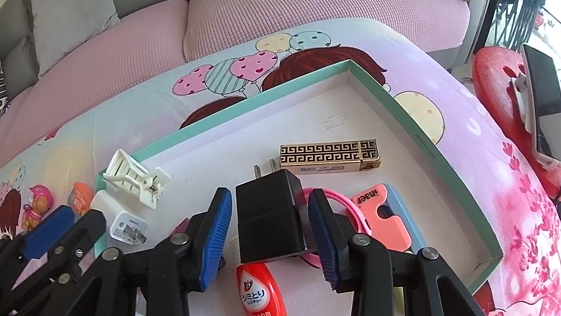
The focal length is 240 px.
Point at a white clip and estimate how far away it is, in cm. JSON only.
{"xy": [135, 175], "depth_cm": 17.6}
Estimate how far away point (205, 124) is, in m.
0.217
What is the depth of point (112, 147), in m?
0.262
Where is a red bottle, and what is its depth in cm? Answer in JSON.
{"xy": [260, 300], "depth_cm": 12.3}
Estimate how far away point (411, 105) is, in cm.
20.9
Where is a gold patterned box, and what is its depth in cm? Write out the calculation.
Position in the image: (328, 156)
Edge pixels: (328, 142), (330, 172)
Span in pixels = sqrt((330 - 328)**2 + (172 - 142)**2) = 30 px
True span ~ 2.4 cm
Distance from the camera = focal length * true span / span in pixels = 240 * 2.4 / 30 = 19.2 cm
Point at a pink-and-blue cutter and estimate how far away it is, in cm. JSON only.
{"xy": [386, 218], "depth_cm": 13.9}
